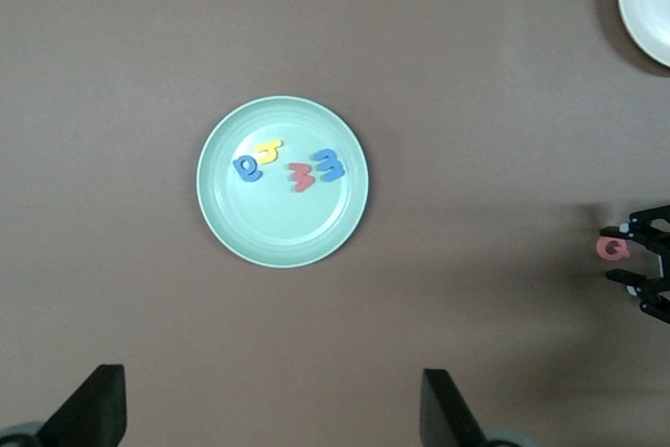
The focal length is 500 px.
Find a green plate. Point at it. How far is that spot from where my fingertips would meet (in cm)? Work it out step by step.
Where the fingertips would meet: at (274, 393), depth ~ 16.4 cm
Green plate: at (283, 169), depth ~ 59.8 cm
Ahead = object depth - fingertip depth = 59.8 - 16.4 = 43.4 cm
Right of the fingertips ~ -1.7 cm
Down from the fingertips ~ -10.3 cm
Distance = sqrt(ahead**2 + right**2 + down**2) = sqrt(43.4**2 + (-1.7)**2 + (-10.3)**2) = 44.6 cm
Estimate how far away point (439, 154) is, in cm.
60.0
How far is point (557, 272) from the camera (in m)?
0.612
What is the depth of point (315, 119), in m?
0.586
